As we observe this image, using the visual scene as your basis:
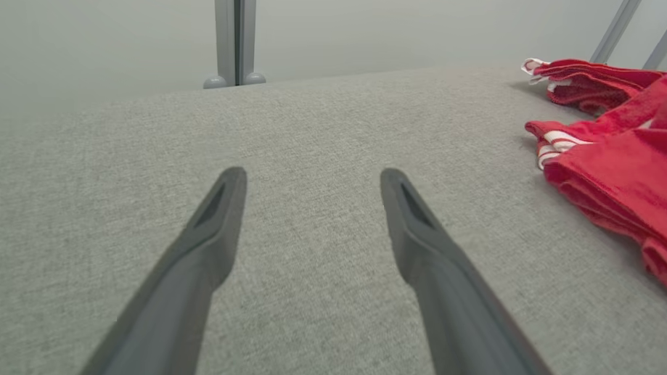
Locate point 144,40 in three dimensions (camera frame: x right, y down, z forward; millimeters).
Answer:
(-281, -217, 499)

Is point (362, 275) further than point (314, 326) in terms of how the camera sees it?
Yes

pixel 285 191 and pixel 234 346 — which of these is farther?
pixel 285 191

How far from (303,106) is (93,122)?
0.510 ft

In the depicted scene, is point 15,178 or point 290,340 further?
point 15,178

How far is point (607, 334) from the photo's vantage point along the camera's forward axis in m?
0.164

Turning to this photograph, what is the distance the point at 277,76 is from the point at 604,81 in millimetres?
492

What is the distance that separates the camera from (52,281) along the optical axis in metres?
0.142

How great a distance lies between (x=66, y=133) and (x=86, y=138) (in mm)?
19

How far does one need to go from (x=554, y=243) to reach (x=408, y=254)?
0.513 feet

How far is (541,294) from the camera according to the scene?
173mm

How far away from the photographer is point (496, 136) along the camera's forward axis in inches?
11.18

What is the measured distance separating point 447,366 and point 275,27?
60.7cm

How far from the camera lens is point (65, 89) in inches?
19.34

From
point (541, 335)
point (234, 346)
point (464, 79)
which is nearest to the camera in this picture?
point (234, 346)

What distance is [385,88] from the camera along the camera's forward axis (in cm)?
35.1

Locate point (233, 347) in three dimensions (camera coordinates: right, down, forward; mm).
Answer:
(-37, 58, 134)

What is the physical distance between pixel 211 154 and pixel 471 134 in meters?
0.196

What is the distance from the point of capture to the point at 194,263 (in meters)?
0.072

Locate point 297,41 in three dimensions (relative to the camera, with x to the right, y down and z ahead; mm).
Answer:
(-64, -262, 615)

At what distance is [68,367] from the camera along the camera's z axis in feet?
0.395

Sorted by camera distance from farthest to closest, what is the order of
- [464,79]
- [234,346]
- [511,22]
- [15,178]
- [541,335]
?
[511,22] → [464,79] → [15,178] → [541,335] → [234,346]

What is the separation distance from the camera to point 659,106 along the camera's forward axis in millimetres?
253
